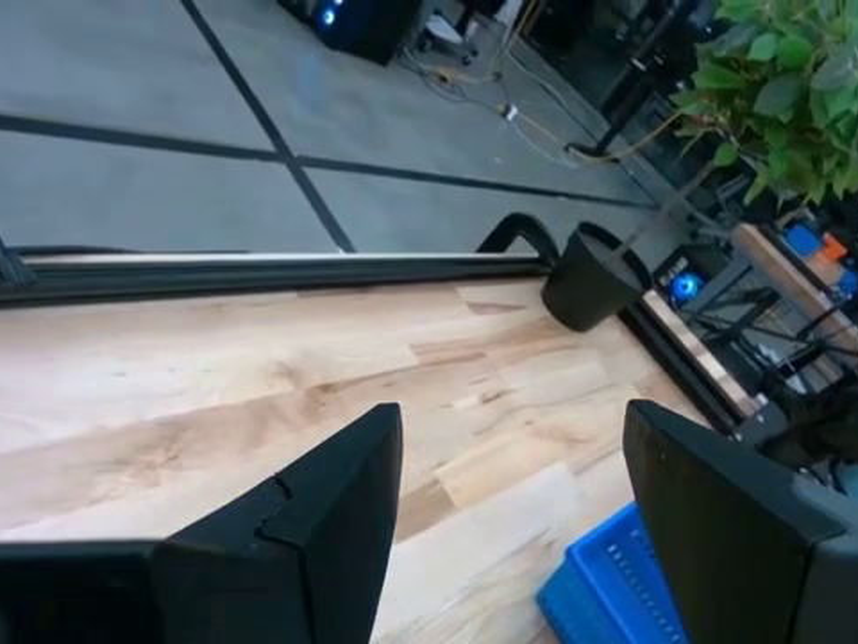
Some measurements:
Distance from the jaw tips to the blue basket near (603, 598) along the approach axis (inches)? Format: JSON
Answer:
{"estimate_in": 7.5}
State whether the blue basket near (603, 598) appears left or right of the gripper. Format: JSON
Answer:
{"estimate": "right"}
